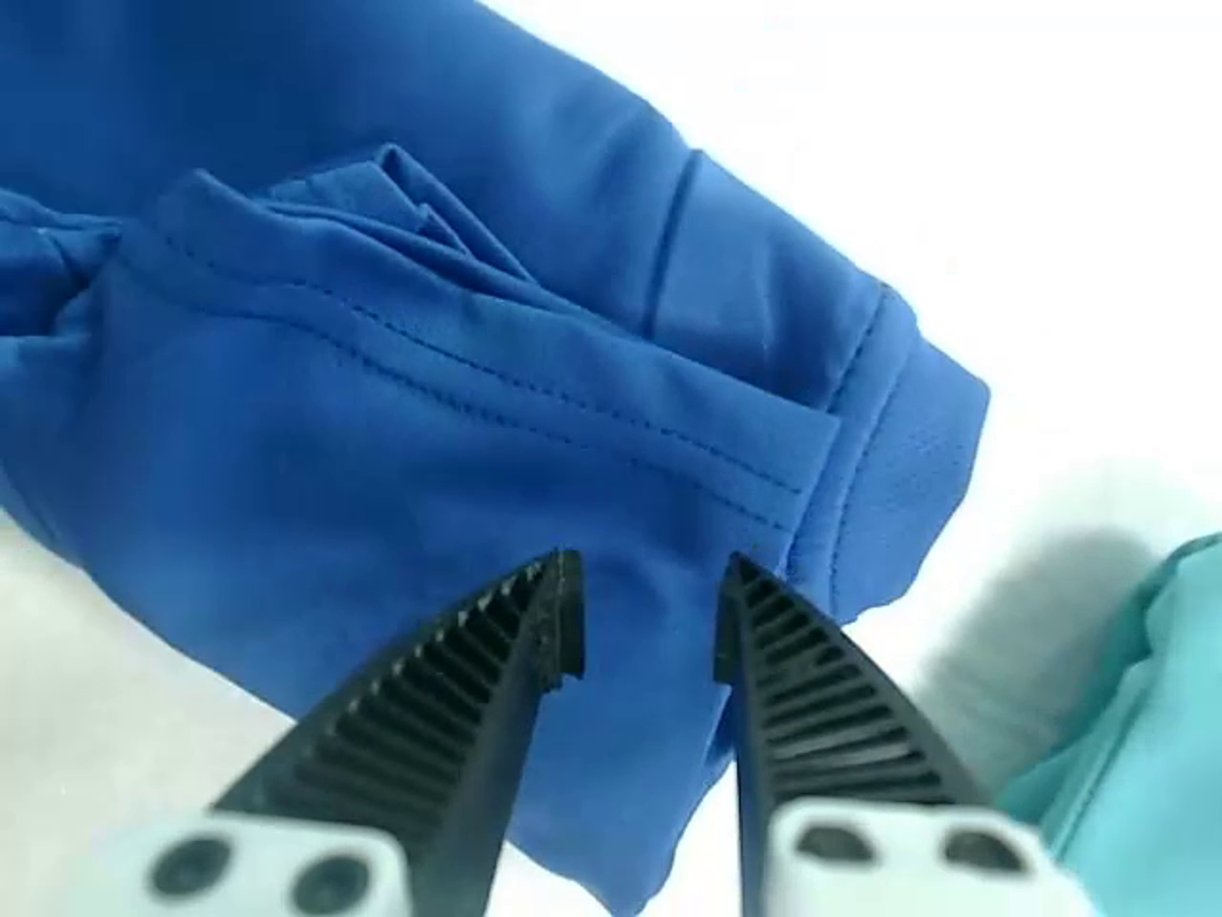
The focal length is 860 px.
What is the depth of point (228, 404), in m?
0.130
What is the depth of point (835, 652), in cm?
10.5
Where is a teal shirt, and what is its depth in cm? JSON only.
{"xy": [1144, 747], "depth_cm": 14.2}
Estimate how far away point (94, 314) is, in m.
0.134
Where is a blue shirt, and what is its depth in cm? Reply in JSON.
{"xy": [384, 423], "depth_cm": 13.2}
